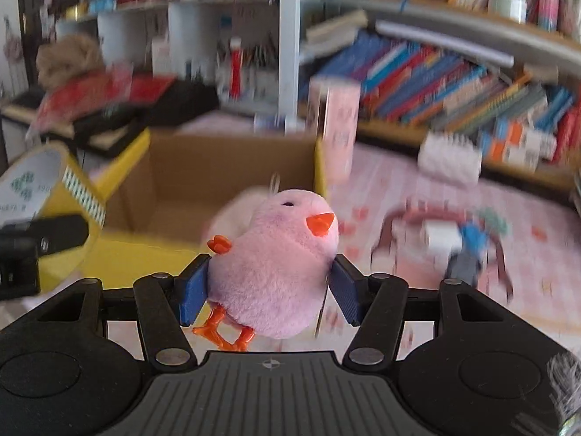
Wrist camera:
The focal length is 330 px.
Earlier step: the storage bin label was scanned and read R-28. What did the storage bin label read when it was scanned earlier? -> The storage bin label read R-28.
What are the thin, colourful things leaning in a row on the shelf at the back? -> They look like books.
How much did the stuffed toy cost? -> Can't tell from the photo.
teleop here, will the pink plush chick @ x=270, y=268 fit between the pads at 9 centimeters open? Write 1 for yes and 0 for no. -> 1
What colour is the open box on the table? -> The open box is yellow on the outside with a brown inside.
